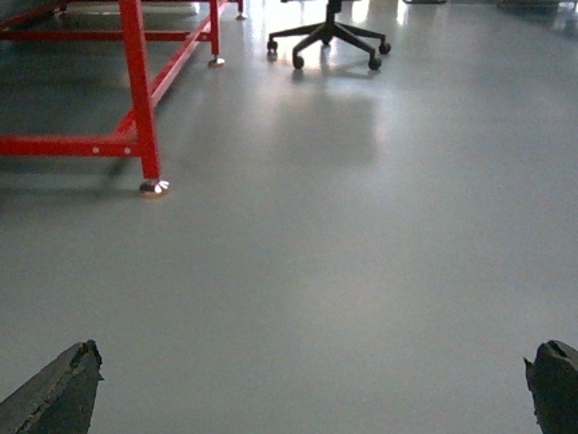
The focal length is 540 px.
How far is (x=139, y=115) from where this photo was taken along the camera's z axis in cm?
131.3

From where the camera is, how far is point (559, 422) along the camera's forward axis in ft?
0.29

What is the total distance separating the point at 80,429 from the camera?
0.09 meters

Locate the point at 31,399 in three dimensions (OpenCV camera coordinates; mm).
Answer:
(-40, 29, 80)

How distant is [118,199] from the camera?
140.5cm

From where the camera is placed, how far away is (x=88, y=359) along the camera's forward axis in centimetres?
9.7

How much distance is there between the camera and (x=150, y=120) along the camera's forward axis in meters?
1.32

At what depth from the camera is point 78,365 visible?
0.300ft

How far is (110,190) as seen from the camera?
1.45 m

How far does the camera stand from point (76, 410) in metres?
0.09

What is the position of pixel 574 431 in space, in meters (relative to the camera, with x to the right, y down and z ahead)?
(0.046, 0.035, 0.086)
